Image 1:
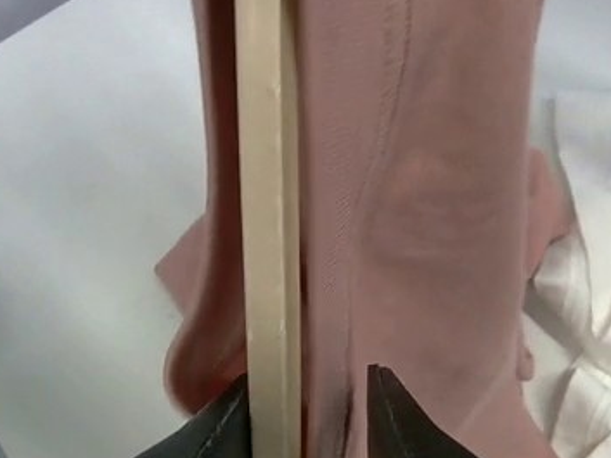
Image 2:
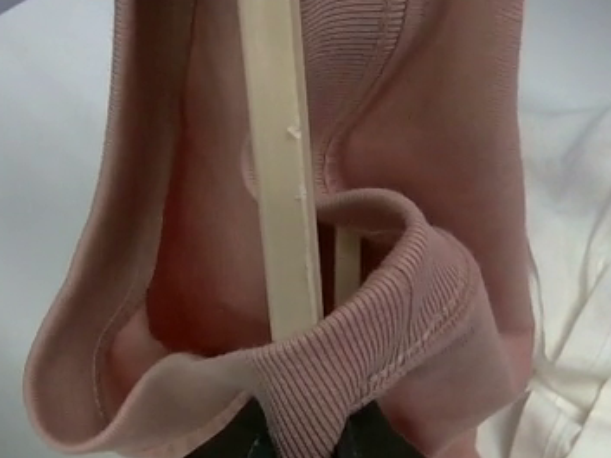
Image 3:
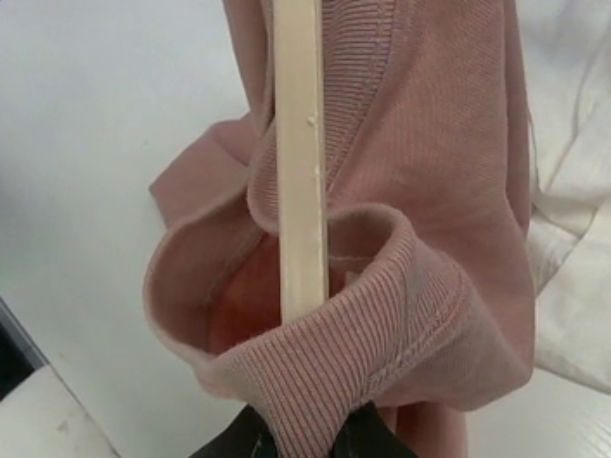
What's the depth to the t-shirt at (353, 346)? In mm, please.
106

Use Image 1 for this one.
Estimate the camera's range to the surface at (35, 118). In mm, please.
579

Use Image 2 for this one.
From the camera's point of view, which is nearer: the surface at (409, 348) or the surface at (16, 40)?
surface at (409, 348)

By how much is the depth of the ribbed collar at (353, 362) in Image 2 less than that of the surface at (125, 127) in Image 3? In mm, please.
467

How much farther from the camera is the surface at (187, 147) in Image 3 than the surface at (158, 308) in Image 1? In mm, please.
70

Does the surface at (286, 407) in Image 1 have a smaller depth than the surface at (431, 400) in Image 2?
Yes

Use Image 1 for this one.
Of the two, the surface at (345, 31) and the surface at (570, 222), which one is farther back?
surface at (570, 222)

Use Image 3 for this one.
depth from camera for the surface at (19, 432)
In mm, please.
458

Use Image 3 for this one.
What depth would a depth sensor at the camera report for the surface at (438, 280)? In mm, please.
122

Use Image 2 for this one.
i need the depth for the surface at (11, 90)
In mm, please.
575

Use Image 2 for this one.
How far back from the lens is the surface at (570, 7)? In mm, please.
564

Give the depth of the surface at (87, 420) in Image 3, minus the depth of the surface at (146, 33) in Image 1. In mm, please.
-160

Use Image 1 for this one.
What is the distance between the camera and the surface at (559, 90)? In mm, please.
499

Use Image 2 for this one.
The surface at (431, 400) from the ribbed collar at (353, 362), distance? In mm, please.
40

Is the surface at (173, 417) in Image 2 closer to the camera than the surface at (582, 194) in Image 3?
Yes

